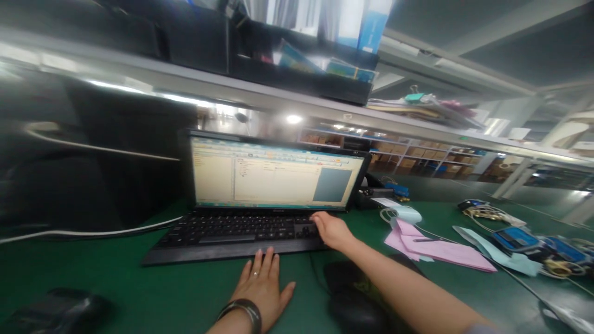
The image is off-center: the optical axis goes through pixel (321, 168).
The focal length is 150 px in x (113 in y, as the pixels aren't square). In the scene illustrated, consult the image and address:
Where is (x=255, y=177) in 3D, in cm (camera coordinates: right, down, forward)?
(-16.8, 3.0, 37.4)

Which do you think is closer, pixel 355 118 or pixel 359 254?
pixel 359 254

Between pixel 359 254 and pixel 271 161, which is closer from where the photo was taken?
pixel 359 254

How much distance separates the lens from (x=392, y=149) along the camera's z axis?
5217 mm

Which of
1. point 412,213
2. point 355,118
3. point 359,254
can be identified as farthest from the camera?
point 412,213

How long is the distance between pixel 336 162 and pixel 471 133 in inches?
16.79

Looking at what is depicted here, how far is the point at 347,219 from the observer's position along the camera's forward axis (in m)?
0.57

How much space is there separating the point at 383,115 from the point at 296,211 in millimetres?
446

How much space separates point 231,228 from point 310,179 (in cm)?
26.1

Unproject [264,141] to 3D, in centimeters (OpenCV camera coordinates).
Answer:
(-13.3, -8.2, 34.5)

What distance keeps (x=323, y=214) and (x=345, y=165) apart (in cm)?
18.2

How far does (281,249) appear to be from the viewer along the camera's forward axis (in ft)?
1.17

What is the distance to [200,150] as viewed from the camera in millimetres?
323

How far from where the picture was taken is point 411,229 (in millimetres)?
520

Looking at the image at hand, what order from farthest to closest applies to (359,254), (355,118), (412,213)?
(412,213)
(355,118)
(359,254)

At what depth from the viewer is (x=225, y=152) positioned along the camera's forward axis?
334 millimetres

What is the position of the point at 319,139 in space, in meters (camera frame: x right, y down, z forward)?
(-0.073, -1.106, 4.321)

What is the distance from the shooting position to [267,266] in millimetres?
312

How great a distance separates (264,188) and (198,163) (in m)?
0.17

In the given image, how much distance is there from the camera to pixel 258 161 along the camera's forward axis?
358 millimetres

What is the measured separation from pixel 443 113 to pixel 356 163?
0.814 ft

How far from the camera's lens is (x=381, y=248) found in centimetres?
47.8
